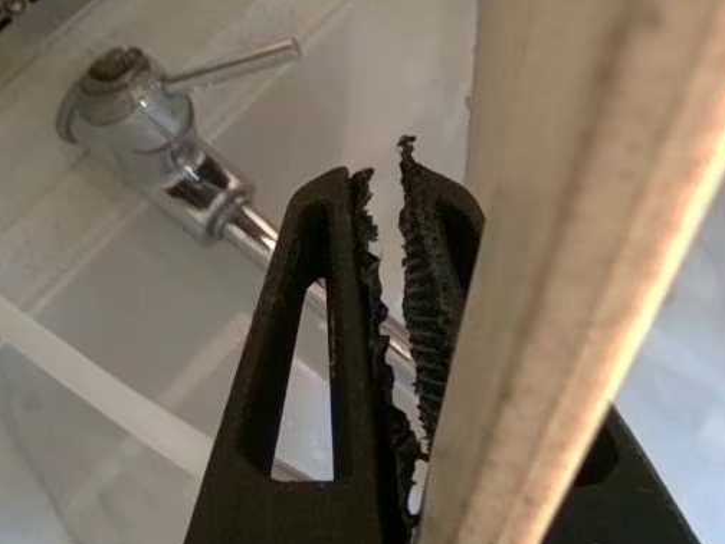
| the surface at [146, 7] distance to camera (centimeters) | 54.4 |
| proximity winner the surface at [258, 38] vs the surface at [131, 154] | surface at [131, 154] |
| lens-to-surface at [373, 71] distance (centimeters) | 63.1 |
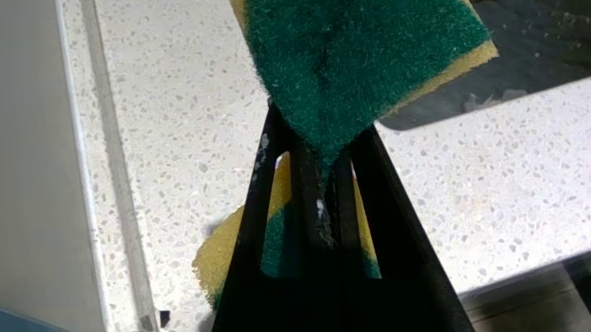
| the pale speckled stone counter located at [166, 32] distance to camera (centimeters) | 33.0 |
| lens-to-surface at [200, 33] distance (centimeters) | 33.0 |
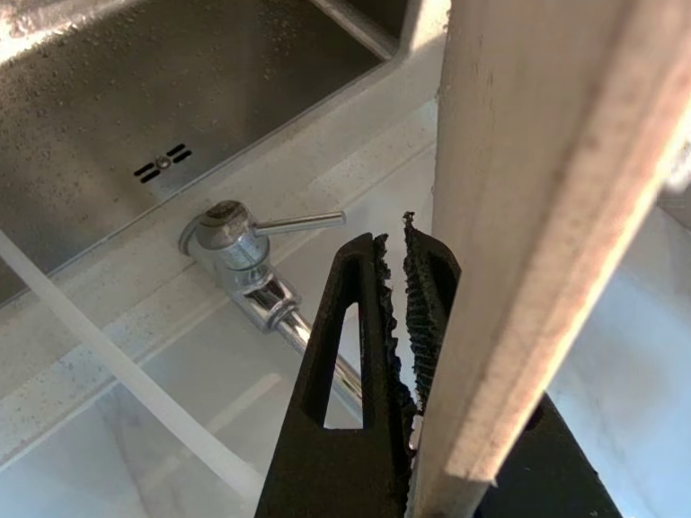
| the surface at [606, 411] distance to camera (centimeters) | 56.6 |
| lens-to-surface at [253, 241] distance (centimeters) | 52.0 |
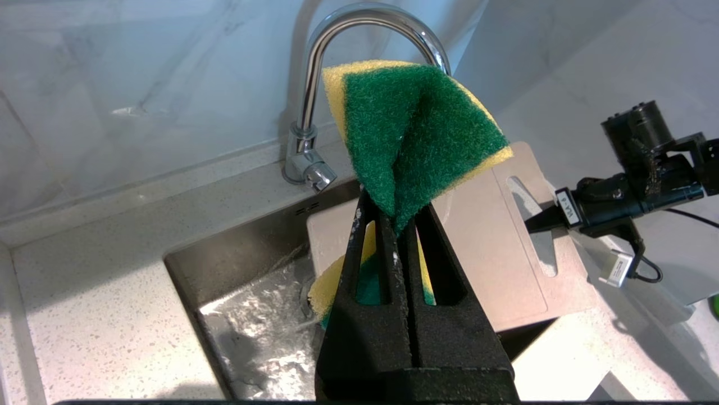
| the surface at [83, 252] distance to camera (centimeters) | 47.3 |
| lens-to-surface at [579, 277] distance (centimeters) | 41.6 |
